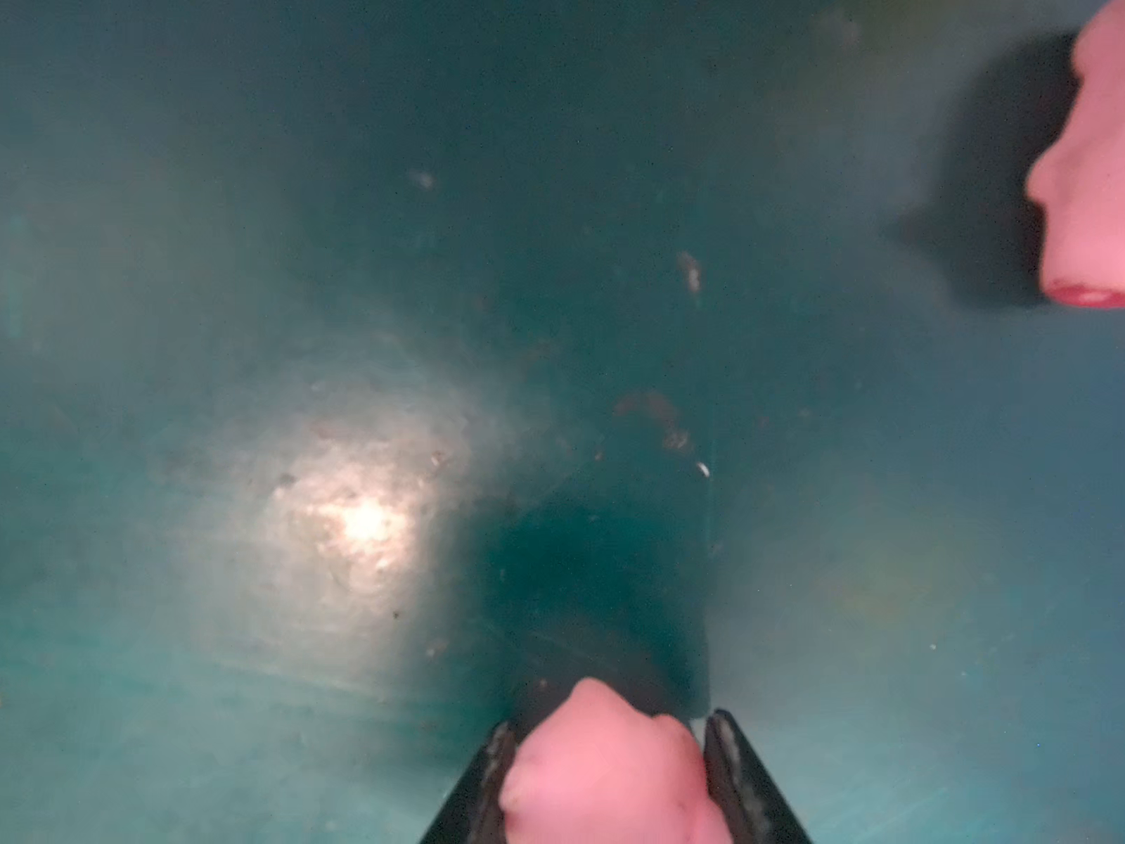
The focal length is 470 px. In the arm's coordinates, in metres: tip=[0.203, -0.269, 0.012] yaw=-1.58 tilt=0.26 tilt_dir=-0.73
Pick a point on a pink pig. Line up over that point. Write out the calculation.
Pink pig: pixel (603, 774)
Going straight down, the gripper lands at: (609, 725)
Gap right in the picture ≈ -0.004 m
Gap up in the picture ≈ 0.002 m
Picture right, in the arm's axes = (cos(yaw), sin(yaw)) = (cos(-1.58), sin(-1.58)) = (-0.009, -1.000)
Picture up, in the arm's axes = (-sin(yaw), cos(yaw)) = (1.000, -0.009)
Move = gap right · picture right + gap up · picture up = -0.004 · (-0.009, -1.000) + 0.002 · (1.000, -0.009) = (0.002, 0.004) m
Target = tip + move = (0.203, -0.269) + (0.002, 0.004) = (0.205, -0.265) m
Length of the move = √(0.002² + 0.004²) = 0.004 m
Lined up before the move (within 0.02 m)? 0.004 < 0.02, so yes
